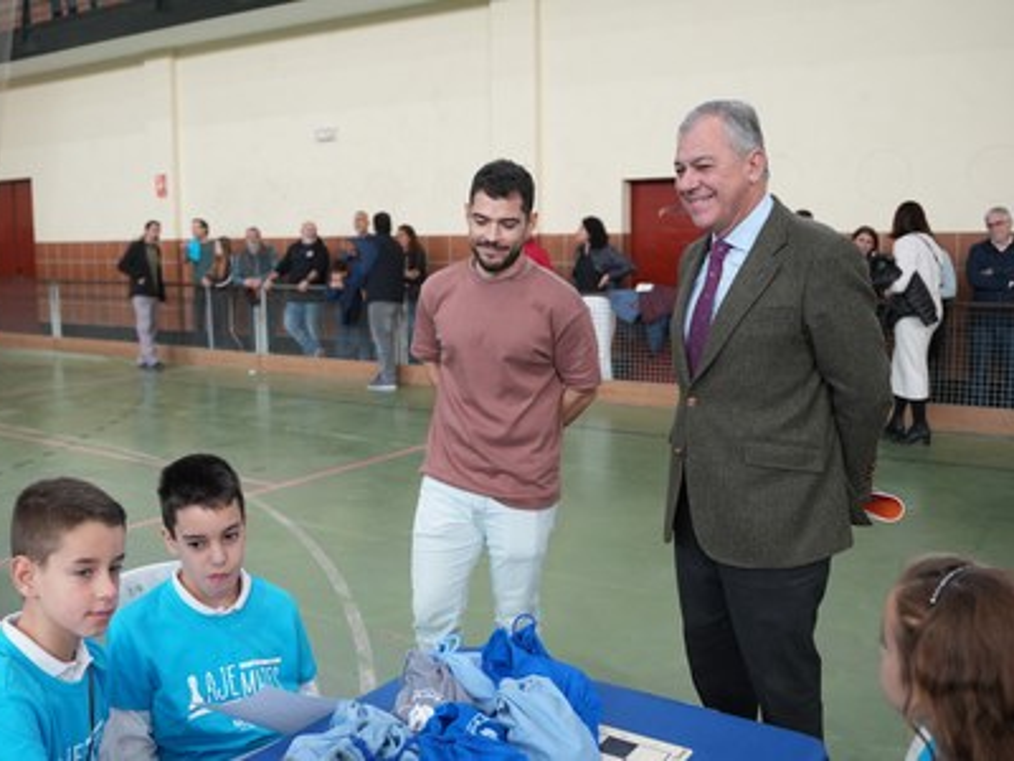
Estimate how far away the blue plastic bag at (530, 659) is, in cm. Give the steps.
Endpoints: (494, 630), (596, 740)
Real size ≈ 25.8 cm
Size in pixels = √((596 - 494)² + (740 - 630)²) = 150 px
Focal length ≈ 1090 px
Distance = focal length · real size / size in pixels = 1090 · 25.8 / 150 = 187.5 cm
